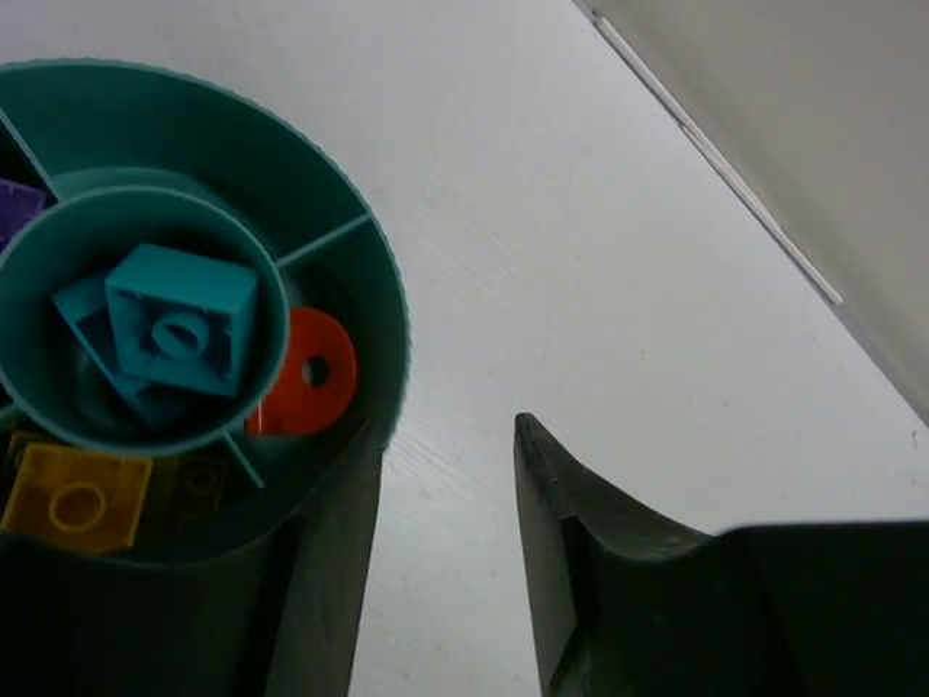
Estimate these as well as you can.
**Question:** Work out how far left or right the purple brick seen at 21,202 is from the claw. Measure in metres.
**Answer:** Around 0.113 m to the left.

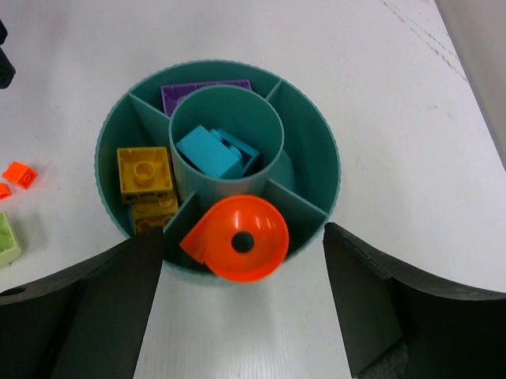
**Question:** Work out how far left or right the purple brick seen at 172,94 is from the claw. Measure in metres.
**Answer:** Around 0.051 m to the left.

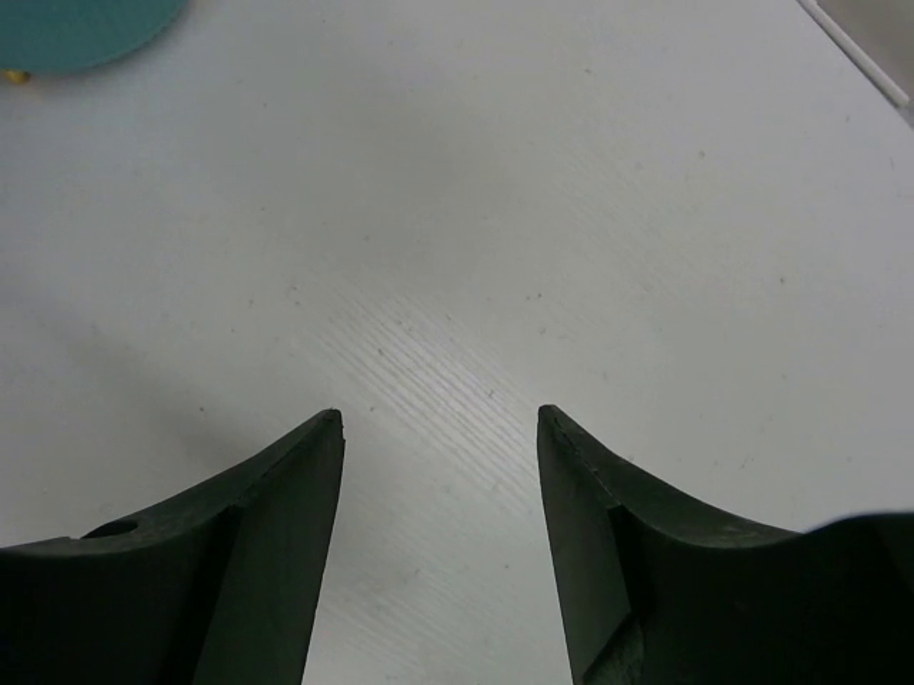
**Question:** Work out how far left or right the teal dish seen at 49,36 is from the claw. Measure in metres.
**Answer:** Around 0.164 m to the left.

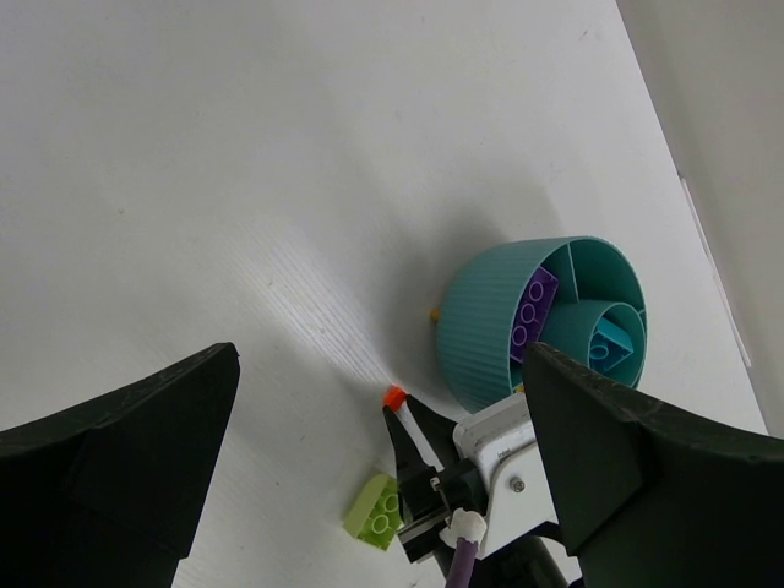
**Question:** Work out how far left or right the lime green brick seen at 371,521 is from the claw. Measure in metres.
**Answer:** Around 0.011 m to the left.

